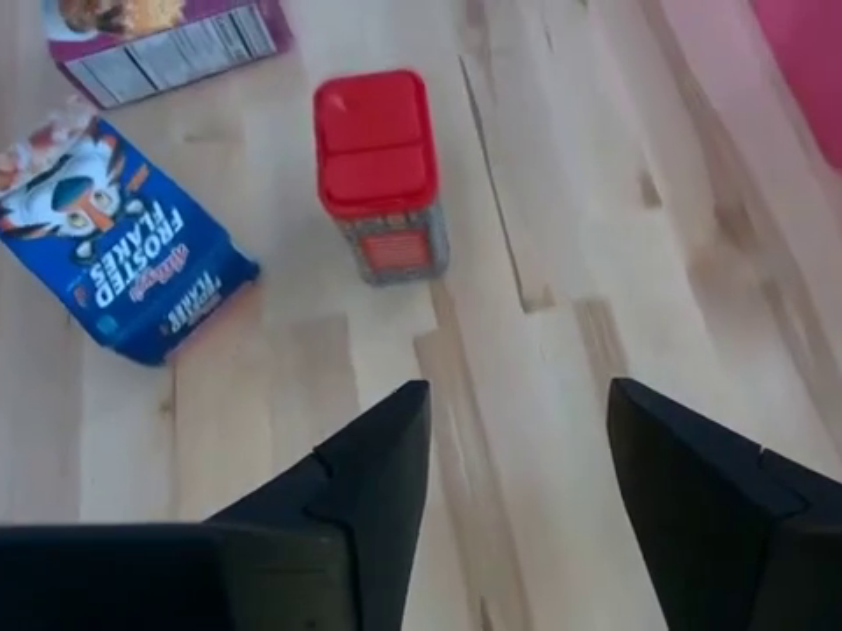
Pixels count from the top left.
Is the jar at (379,176) higher or lower than the gripper's aim point in the wrist camera, and by what distance?
Answer: The gripper's vertical error to the jar at (379,176), expressed in its own frame, is 0.027 metres up.
Looking at the gripper, is the jar at (379,176) off to its left or its right?
Answer: To grasp the jar at (379,176), the jaws have to slide left.
how much further does the gripper need to advance to be level with the jar at (379,176)
Answer: The jar at (379,176) lies ahead of the gripper tips, along the gripper axis, by 0.131 metres.
